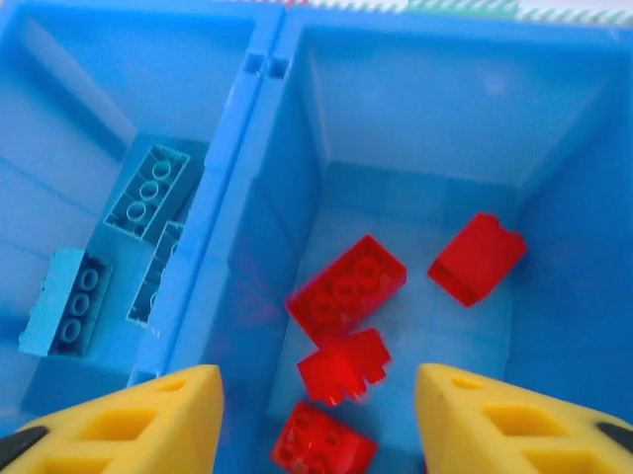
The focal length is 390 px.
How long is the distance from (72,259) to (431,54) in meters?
0.226

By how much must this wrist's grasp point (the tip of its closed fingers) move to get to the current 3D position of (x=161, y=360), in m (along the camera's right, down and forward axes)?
(-0.051, 0.005, 0.034)

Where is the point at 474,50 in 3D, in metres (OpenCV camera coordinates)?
(0.069, -0.080, 0.163)

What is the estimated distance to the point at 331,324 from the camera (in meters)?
0.211

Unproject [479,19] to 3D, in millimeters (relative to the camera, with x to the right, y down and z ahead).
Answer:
(70, -92, 160)

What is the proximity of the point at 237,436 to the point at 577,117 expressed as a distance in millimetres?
214

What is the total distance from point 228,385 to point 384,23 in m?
0.165

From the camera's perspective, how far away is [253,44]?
0.168 metres

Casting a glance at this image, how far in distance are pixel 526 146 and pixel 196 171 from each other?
202 millimetres

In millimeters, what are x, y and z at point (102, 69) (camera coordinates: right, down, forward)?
(-125, -101, 230)

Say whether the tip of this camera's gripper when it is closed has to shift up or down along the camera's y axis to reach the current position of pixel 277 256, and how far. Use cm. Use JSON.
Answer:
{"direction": "up", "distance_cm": 2.6}

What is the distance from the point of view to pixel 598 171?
0.515 ft

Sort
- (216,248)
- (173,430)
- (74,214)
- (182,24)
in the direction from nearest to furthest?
1. (173,430)
2. (216,248)
3. (182,24)
4. (74,214)

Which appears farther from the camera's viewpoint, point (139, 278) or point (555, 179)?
point (139, 278)

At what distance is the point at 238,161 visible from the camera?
0.150 metres

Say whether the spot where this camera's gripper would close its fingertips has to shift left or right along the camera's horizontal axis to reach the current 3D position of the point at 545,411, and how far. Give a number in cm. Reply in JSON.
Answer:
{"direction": "right", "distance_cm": 3.9}

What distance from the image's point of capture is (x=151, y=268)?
231mm

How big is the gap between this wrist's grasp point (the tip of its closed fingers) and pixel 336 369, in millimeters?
92

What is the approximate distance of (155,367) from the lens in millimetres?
126

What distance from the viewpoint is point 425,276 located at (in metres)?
0.235

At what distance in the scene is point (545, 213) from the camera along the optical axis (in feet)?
0.656

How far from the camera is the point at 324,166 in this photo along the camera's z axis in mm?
263

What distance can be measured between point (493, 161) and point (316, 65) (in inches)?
4.58

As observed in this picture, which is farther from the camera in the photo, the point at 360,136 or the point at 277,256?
the point at 360,136

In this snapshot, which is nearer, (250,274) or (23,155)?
(250,274)

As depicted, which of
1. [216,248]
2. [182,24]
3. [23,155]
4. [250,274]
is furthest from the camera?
[23,155]

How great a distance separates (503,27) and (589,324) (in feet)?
0.402
